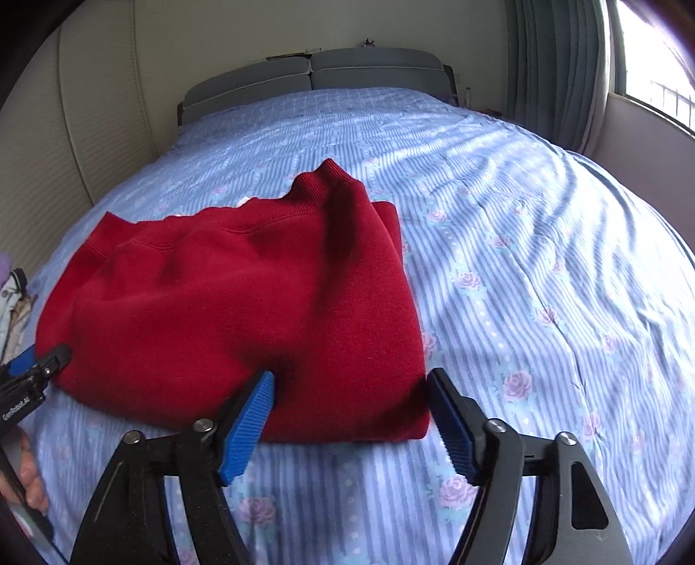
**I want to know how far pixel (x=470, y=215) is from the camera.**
About 240 mm from the camera.

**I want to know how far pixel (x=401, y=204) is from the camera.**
About 253 mm from the camera.

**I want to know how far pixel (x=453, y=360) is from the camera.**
About 147 mm from the camera.

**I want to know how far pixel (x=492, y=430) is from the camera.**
About 67 mm from the camera.

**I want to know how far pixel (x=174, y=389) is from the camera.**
About 107 mm from the camera.

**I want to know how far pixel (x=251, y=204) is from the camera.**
About 213 mm from the camera.

